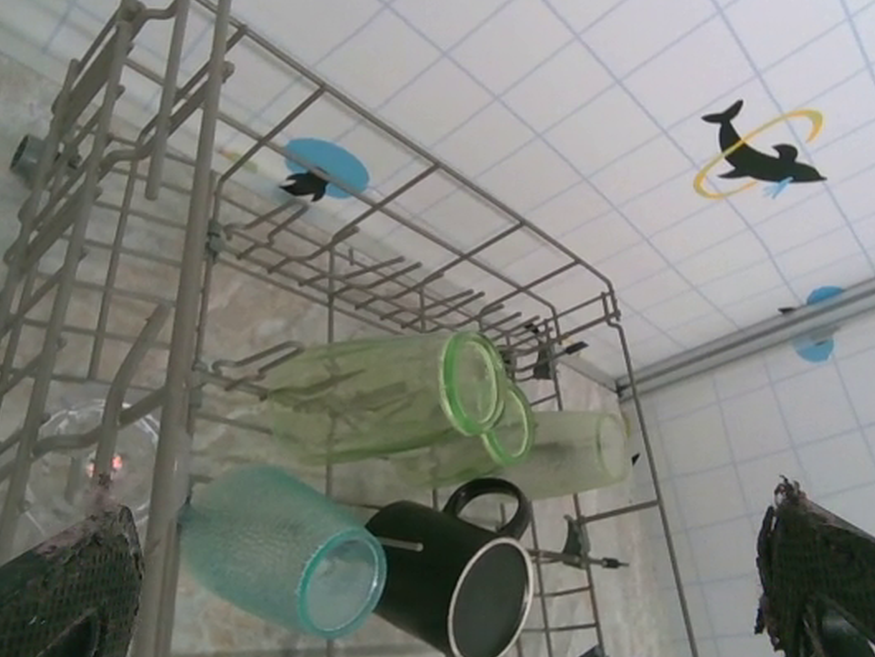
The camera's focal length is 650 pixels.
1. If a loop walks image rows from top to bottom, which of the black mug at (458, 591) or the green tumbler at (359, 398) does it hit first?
the green tumbler
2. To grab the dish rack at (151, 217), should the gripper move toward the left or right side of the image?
left
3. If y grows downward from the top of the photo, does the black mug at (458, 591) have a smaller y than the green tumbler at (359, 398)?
no
